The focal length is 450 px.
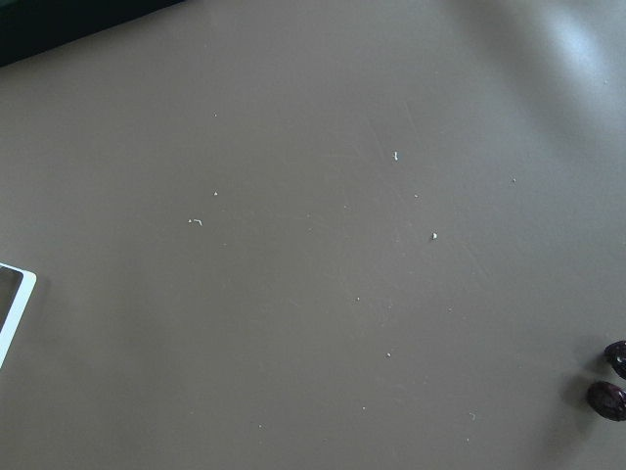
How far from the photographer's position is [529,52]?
38.6 cm

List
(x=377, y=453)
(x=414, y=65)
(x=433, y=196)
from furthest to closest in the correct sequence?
(x=414, y=65)
(x=433, y=196)
(x=377, y=453)

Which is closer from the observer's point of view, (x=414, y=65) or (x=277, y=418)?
(x=277, y=418)

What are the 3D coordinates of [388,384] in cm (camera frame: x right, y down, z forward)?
(5.4, 10.5, 32.7)

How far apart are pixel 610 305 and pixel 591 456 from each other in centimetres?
10.9

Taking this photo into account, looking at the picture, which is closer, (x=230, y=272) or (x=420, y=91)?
(x=230, y=272)

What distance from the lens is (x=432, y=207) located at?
356 millimetres

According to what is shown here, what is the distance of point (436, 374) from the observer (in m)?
0.329

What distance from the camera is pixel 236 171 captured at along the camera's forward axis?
36.2 cm

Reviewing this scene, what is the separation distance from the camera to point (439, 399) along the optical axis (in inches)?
12.79

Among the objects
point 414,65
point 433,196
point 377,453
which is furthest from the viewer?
point 414,65

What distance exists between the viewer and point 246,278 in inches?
13.51

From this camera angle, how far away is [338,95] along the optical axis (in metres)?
0.377

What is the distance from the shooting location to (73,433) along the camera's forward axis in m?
0.319

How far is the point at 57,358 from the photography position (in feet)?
1.082

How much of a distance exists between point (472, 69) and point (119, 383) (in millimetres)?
372

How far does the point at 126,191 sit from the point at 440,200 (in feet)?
0.809

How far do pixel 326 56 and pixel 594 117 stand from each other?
0.227 meters

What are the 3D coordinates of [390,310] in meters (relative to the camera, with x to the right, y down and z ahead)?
(0.057, 0.054, 0.338)

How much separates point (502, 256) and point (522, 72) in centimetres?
15.9

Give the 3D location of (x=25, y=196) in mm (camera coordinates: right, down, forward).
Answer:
(-226, -32, 356)

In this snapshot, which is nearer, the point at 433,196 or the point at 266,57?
the point at 433,196

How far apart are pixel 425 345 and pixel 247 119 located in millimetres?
224
